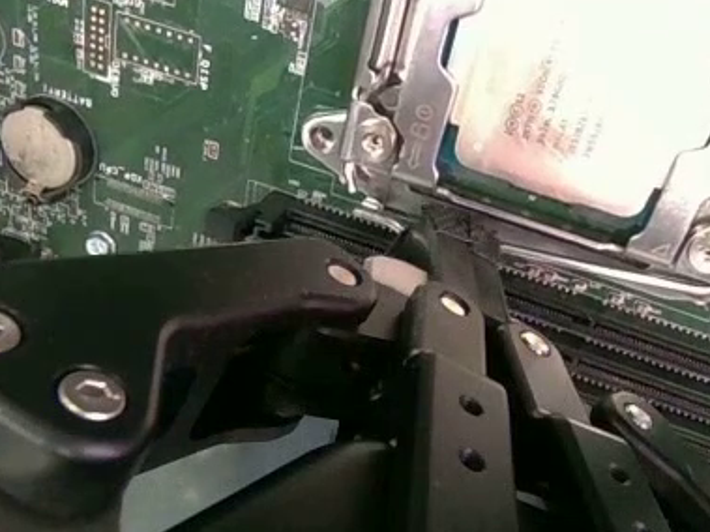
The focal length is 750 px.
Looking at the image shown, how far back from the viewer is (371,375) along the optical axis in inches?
4.39

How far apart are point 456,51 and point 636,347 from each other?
74 millimetres

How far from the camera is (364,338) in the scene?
109 millimetres

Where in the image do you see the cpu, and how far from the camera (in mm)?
[598, 77], 131 mm

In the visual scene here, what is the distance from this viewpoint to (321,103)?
158 mm

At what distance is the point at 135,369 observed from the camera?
0.249 ft

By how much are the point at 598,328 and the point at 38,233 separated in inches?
5.62

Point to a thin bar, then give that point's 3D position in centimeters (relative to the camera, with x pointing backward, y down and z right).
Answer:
[652,285], at (-15.0, 0.4, 6.2)

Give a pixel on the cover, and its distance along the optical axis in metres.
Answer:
(405, 36), 0.140 metres

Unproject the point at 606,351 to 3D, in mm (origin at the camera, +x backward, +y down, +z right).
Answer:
(-160, 19, 55)

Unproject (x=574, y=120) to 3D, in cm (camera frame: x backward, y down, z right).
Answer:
(-13.5, -2.7, 4.0)

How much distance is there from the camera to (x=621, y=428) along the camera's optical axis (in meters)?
0.112

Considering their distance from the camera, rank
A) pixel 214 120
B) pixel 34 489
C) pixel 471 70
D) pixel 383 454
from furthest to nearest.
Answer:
1. pixel 214 120
2. pixel 471 70
3. pixel 383 454
4. pixel 34 489

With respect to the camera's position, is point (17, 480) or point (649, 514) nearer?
point (17, 480)

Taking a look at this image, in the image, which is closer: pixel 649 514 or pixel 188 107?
pixel 649 514

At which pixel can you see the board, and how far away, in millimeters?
(177, 17), 160 millimeters

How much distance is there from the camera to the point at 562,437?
0.097 m

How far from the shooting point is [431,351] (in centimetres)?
10.1

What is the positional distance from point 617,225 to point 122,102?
11.2cm

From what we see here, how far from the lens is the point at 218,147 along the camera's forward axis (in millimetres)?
170
